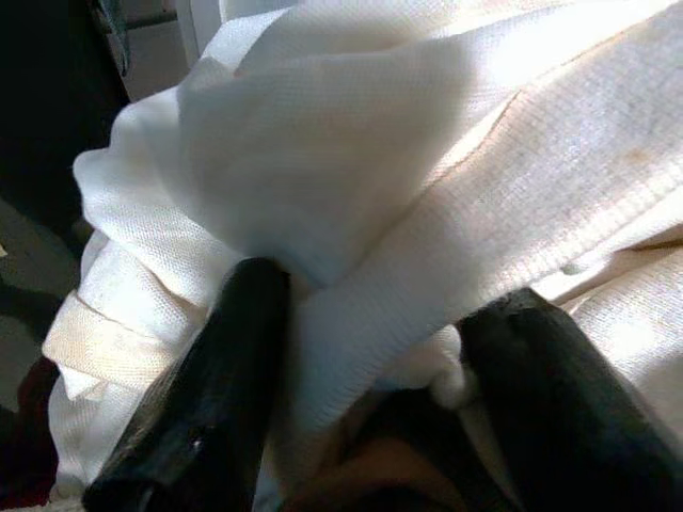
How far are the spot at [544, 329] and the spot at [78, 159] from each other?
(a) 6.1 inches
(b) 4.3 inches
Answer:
b
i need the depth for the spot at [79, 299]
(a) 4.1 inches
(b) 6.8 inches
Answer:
a
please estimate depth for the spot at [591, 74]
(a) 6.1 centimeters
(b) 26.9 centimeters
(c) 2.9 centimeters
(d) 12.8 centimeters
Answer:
a
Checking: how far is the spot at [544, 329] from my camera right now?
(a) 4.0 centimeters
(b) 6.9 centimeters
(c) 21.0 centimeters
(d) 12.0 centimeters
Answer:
b
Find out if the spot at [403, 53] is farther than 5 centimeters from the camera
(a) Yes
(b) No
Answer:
a
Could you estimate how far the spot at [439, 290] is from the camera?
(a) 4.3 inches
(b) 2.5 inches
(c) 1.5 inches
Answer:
b
